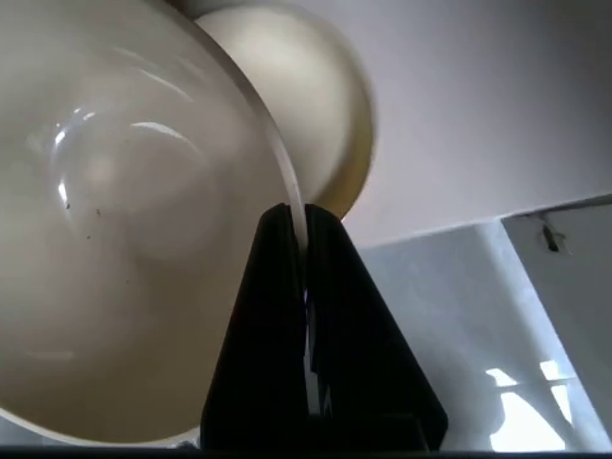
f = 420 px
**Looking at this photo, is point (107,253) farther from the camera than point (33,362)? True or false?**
True

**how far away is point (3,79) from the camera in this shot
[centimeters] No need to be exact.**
14 centimeters

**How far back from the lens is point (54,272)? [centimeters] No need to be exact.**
17 centimeters

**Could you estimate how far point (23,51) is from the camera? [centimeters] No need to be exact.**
13 centimeters

